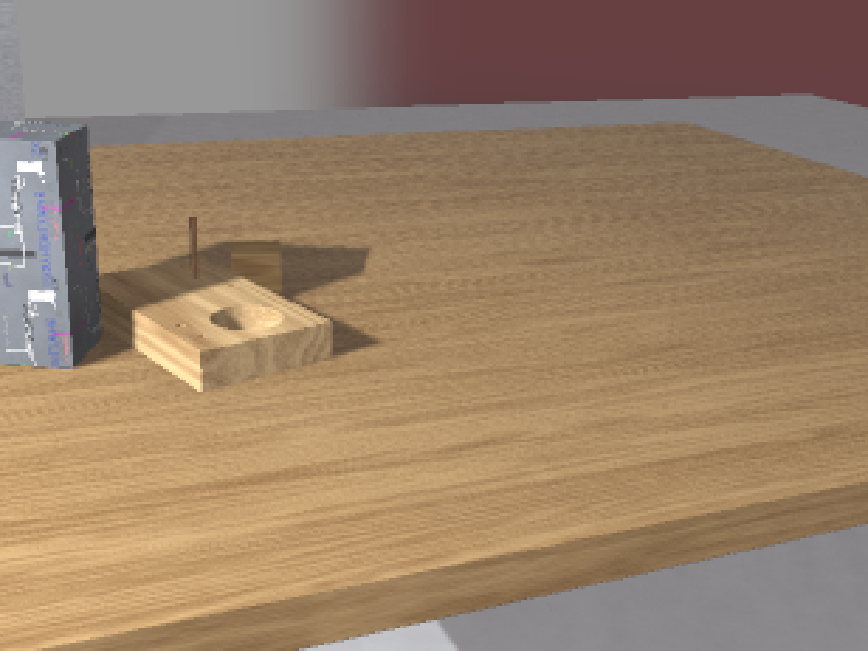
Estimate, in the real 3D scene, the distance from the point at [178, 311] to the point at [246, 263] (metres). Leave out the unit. 0.102
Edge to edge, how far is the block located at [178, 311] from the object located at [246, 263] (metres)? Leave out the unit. 0.007
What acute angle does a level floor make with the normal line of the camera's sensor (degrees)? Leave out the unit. 20
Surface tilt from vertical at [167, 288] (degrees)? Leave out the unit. 90
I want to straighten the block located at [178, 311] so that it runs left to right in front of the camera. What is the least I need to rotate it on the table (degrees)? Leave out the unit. 50
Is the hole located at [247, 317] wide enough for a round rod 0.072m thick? no
